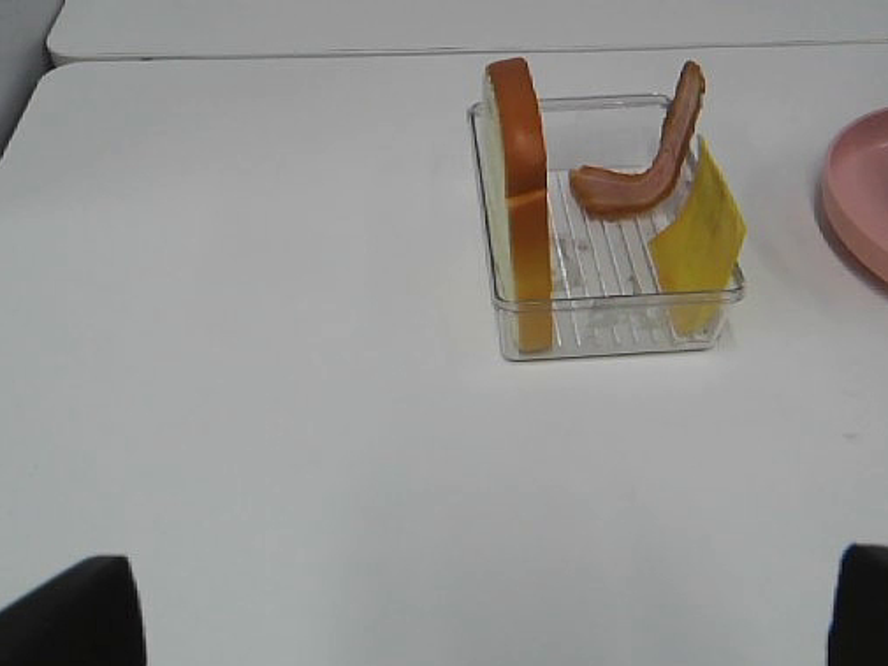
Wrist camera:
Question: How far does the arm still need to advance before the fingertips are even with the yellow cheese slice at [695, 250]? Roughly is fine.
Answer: around 0.39 metres

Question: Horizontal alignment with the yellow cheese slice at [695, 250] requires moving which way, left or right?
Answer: right

